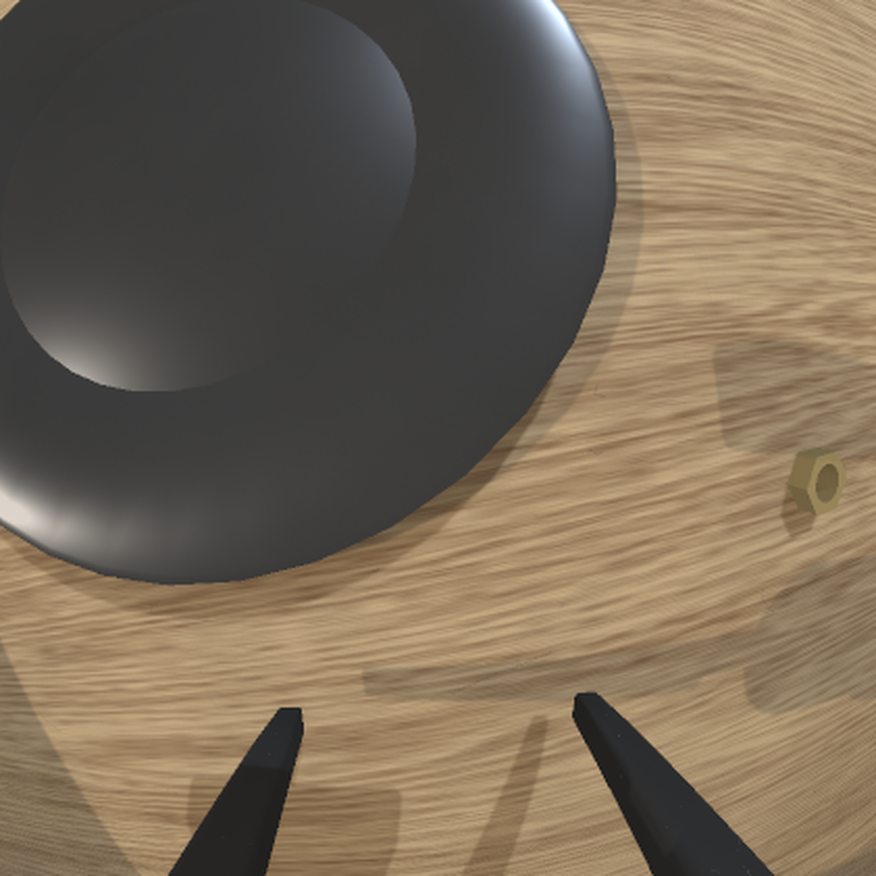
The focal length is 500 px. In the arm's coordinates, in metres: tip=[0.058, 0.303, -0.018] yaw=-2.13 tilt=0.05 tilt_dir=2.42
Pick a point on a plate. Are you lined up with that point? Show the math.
Plate: at (244, 267)
Going straight down, the gripper lands at: (435, 674)
Error right in the picture ≈ -0.046 m
Error up in the picture ≈ 0.117 m
Picture right, in the arm's axes = (cos(yaw), sin(yaw)) = (cos(-2.13), sin(-2.13)) = (-0.531, -0.848)
Picture up, in the arm's axes = (-sin(yaw), cos(yaw)) = (0.848, -0.531)
Move = error right × picture right + error up × picture up = -0.046 × (-0.531, -0.848) + 0.117 × (0.848, -0.531) = (0.124, -0.023) m
New position = tip + move = (0.058, 0.303) + (0.124, -0.023) = (0.182, 0.280) m
Length of the move = √(0.124² + (-0.023)²) = 0.126 m
Lined up (within 0.02 m)? 0.126 ≥ 0.02, so no
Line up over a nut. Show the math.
Nut: at (825, 485)
Going straight down, the gripper lands at: (435, 674)
Error right in the picture ≈ 0.135 m
Error up in the picture ≈ 0.055 m
Picture right, in the arm's axes = (cos(yaw), sin(yaw)) = (cos(-2.13), sin(-2.13)) = (-0.531, -0.848)
Picture up, in the arm's axes = (-sin(yaw), cos(yaw)) = (0.848, -0.531)
Move = error right × picture right + error up × picture up = 0.135 × (-0.531, -0.848) + 0.055 × (0.848, -0.531) = (-0.025, -0.144) m
New position = tip + move = (0.058, 0.303) + (-0.025, -0.144) = (0.033, 0.159) m
Length of the move = √((-0.025)² + (-0.144)²) = 0.146 m
Lined up before the move (within 0.02 m)? 0.146 ≥ 0.02, so no
